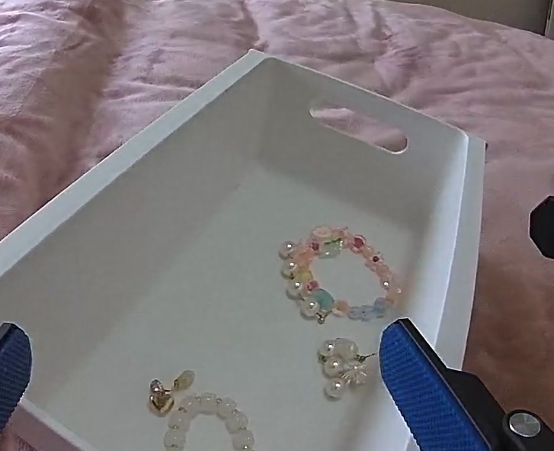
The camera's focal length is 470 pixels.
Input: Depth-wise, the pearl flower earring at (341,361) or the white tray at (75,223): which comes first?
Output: It's the white tray.
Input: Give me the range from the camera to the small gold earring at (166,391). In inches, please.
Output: It's roughly 9.4 inches from the lens.
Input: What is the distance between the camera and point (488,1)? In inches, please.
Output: Point (488,1) sits about 55.3 inches away.
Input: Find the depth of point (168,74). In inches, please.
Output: Its depth is about 18.9 inches.
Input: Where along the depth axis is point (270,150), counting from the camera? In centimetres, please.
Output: Close to 38.4 centimetres.
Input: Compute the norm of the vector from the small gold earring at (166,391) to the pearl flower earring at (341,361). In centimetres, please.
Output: Close to 10.4 centimetres.
